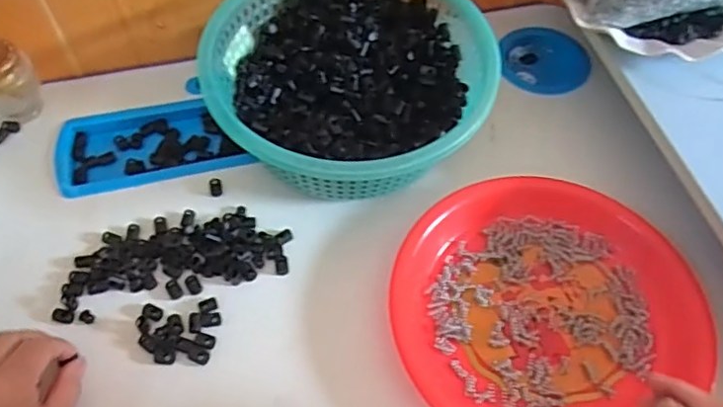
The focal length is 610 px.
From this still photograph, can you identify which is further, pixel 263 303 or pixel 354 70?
pixel 354 70

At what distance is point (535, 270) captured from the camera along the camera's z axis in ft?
1.598

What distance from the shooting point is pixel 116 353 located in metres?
0.445

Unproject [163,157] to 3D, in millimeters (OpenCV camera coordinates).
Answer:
(-187, -43, 571)

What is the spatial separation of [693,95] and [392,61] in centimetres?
26.1

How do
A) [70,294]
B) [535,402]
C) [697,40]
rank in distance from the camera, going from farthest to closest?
[697,40], [70,294], [535,402]

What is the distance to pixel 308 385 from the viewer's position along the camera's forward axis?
0.443m

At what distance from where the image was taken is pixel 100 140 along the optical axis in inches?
22.91

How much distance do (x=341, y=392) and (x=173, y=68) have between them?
1.246 ft

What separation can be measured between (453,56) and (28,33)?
40.4cm

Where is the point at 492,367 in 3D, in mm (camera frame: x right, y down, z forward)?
(95, 120, 440)

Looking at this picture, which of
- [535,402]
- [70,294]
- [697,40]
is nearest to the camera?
[535,402]

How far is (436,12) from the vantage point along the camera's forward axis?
571 mm

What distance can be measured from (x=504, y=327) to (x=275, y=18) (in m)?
0.354

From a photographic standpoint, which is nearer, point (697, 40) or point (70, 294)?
point (70, 294)

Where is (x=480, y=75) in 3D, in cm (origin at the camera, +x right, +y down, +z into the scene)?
(10.1, -10.9, 51.8)

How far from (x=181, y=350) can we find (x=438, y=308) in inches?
7.72

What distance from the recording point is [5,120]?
1.903 feet

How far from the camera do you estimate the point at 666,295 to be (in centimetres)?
46.9

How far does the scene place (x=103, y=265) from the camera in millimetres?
486

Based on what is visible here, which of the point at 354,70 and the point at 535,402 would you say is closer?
the point at 535,402

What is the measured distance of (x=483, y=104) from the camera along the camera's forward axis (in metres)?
0.482

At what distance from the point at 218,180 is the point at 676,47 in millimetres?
407
